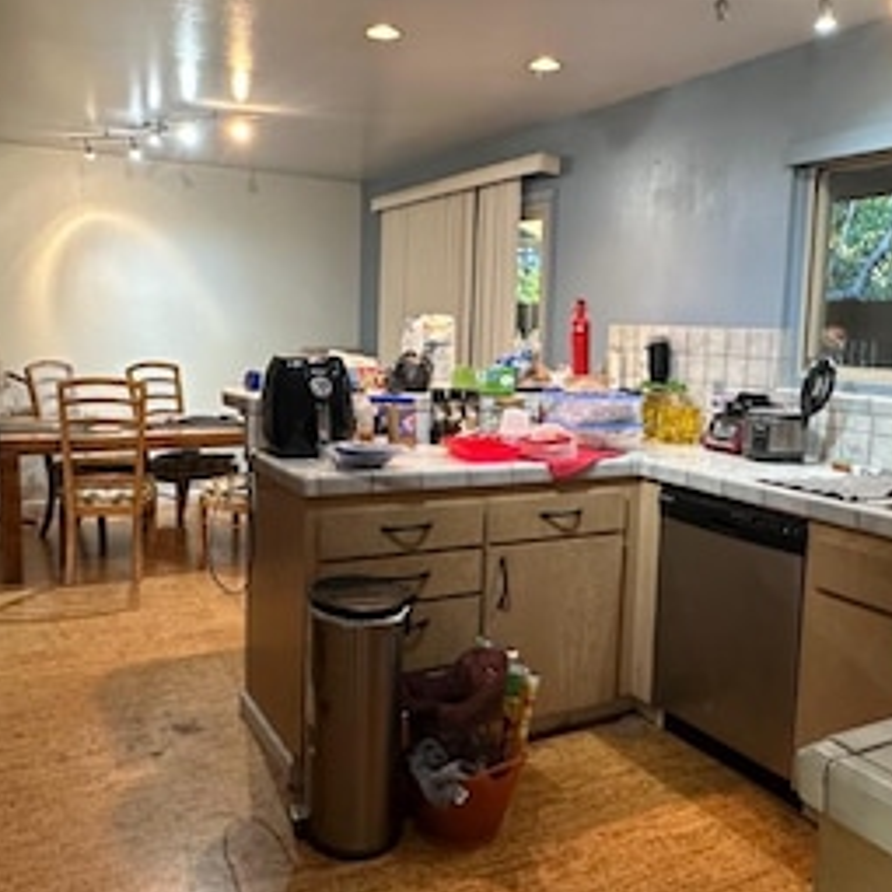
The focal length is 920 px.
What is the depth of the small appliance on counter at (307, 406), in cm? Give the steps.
Opposite edges: (307, 354), (307, 458)
True size ≈ 29.2 cm
Size in the image = 458 - 354 = 104 px
Distance from the camera = focal length · true size / size in the image = 920 · 29.2 / 104 = 258.3 cm
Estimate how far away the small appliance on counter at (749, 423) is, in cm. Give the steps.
Opposite edges: (709, 418), (808, 444)
True size ≈ 33.9 cm
Size in the image = √((808 - 709)² + (444 - 418)²) = 102 px
Distance from the camera = focal length · true size / size in the image = 920 · 33.9 / 102 = 305.8 cm
